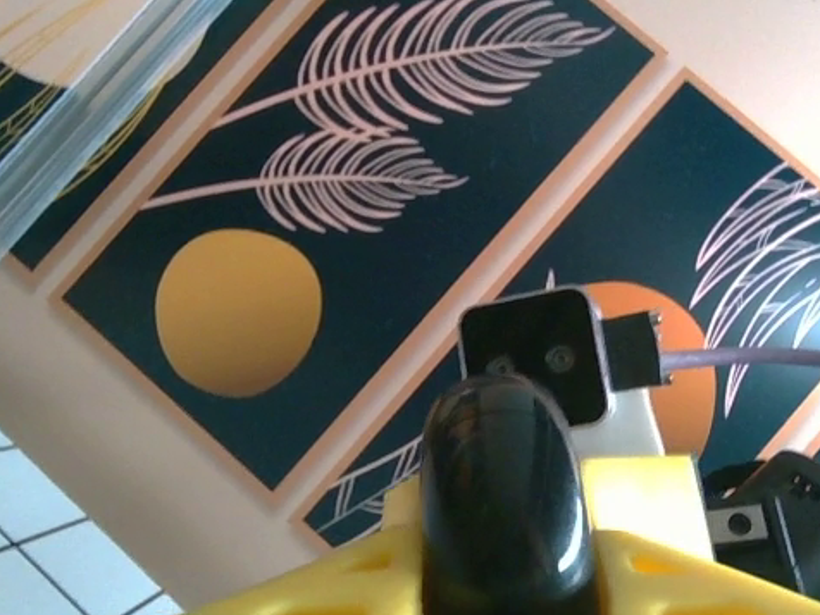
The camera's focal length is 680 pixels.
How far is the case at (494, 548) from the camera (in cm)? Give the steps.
Physical size ≈ 2.0 cm
Endpoints: (424, 548), (593, 548)
Size in the image = 593 − 424 = 169 px
Depth = focal length × physical size ÷ size in the image = 680 × 2.0 ÷ 169 = 8.0 cm
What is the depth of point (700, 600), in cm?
7.1
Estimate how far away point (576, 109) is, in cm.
71.7
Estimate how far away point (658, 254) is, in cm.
70.5
